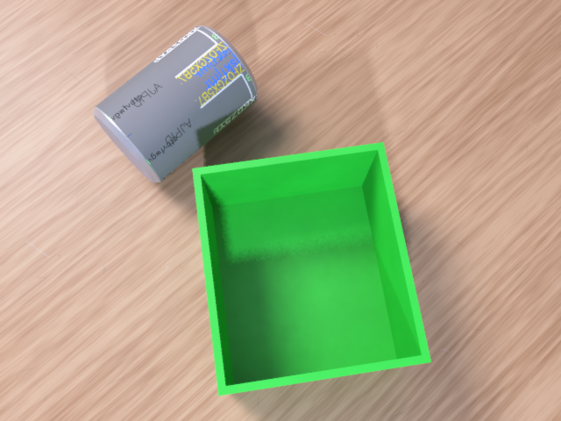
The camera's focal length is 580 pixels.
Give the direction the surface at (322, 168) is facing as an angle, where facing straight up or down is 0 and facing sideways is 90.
90°
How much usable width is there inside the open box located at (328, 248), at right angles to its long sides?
123 mm
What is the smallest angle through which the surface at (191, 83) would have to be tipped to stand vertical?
72°
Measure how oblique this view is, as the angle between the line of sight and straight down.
17°
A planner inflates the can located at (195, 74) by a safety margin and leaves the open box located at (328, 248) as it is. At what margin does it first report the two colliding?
28 mm
